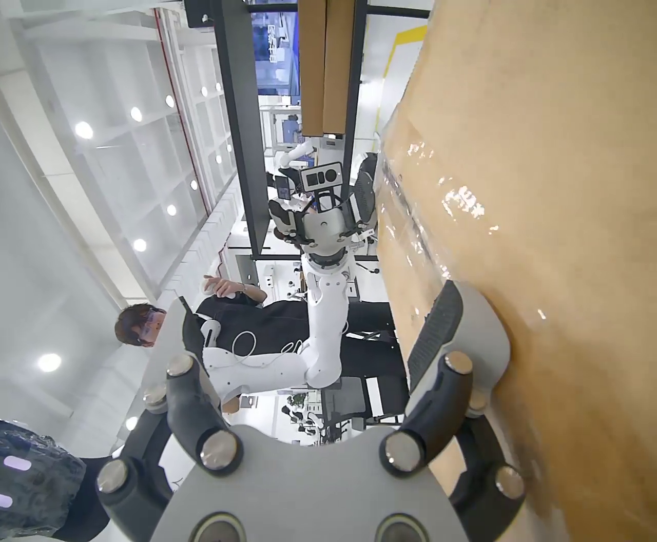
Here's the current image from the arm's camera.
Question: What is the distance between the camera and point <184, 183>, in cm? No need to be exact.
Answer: 522 cm

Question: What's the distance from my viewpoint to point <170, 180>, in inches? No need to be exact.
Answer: 192 in

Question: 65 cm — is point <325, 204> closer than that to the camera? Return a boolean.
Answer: true

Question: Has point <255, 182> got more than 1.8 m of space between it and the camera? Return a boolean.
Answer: false

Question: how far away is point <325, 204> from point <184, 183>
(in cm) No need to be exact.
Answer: 600 cm

